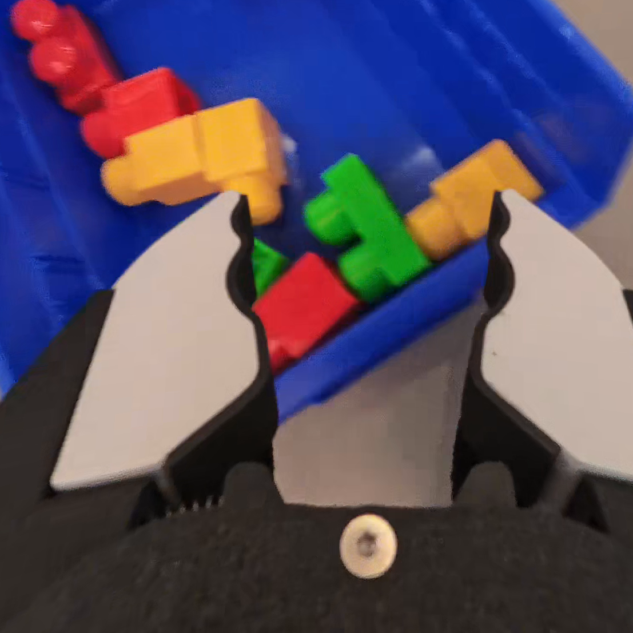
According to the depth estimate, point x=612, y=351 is 73 millimetres from the camera.
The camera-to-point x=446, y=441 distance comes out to 228 millimetres.
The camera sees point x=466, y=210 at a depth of 191 millimetres.
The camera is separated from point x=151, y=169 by 234 millimetres.
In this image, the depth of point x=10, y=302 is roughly 189 millimetres.
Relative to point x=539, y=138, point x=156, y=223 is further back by 104 millimetres.
